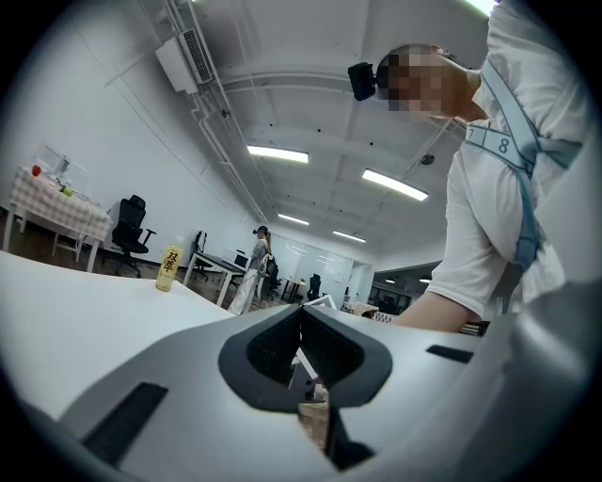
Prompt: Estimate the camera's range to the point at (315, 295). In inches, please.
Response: 164 in

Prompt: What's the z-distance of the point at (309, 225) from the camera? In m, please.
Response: 5.57 m

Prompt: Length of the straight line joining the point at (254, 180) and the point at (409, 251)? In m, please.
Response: 5.45 m

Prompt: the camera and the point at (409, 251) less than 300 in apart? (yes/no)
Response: Yes

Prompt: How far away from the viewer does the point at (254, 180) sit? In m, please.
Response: 4.46 m

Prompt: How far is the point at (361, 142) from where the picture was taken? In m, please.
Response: 2.28 m

